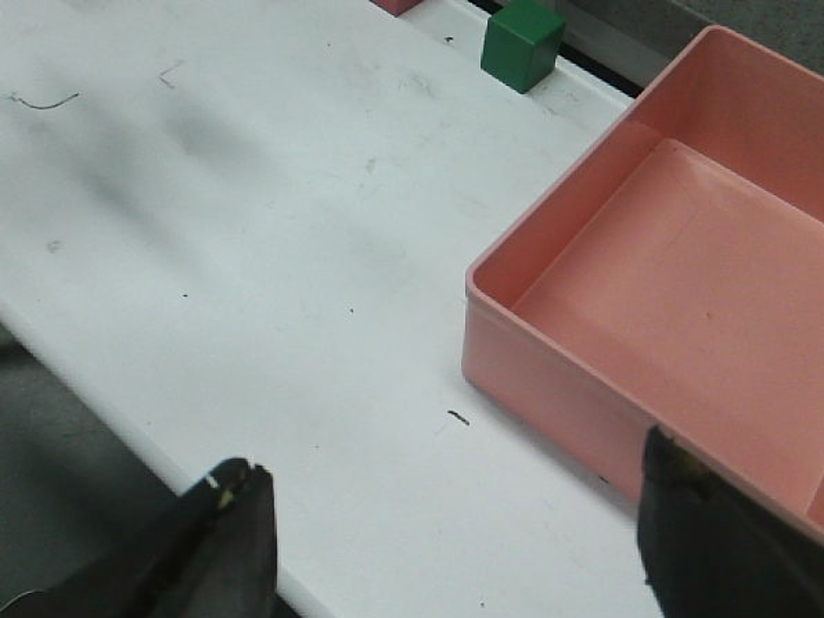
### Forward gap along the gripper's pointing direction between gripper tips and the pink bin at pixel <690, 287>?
0.376 m

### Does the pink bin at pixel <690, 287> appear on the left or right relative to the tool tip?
right

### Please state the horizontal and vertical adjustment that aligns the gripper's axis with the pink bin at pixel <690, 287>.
right 0.177 m and down 0.084 m

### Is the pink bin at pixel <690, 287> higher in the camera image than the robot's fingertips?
yes

